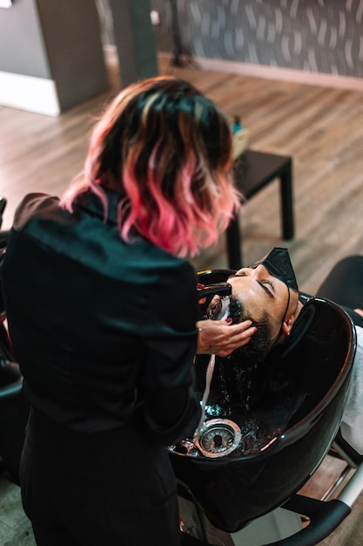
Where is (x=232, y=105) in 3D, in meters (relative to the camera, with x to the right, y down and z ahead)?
(0.34, -1.11, 4.57)

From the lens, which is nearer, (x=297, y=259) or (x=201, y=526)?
(x=201, y=526)

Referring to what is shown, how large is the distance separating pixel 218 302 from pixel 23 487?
0.49 meters

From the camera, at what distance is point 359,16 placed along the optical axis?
424 centimetres

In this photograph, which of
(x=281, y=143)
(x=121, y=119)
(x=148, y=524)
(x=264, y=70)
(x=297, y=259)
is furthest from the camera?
(x=264, y=70)

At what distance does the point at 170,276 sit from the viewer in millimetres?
917

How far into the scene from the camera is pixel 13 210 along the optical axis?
3633 mm

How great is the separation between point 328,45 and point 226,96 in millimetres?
739

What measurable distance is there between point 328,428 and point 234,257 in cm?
169

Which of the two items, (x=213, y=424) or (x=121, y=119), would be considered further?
(x=213, y=424)

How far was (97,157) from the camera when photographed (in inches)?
38.4

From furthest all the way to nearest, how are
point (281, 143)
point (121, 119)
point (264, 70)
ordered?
point (264, 70) → point (281, 143) → point (121, 119)

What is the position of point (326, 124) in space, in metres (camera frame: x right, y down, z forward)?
(0.88, -0.90, 4.16)

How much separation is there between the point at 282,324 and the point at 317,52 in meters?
3.67

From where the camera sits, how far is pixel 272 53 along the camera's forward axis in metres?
4.79

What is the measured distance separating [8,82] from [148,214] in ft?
14.2

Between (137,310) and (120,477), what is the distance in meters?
0.35

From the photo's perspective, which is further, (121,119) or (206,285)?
(206,285)

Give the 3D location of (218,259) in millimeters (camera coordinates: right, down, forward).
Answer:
(169, -61, 3111)

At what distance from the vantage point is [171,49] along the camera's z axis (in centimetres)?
530

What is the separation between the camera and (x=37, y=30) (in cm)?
445

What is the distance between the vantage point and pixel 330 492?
159 cm

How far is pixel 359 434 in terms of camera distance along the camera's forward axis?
1458 millimetres
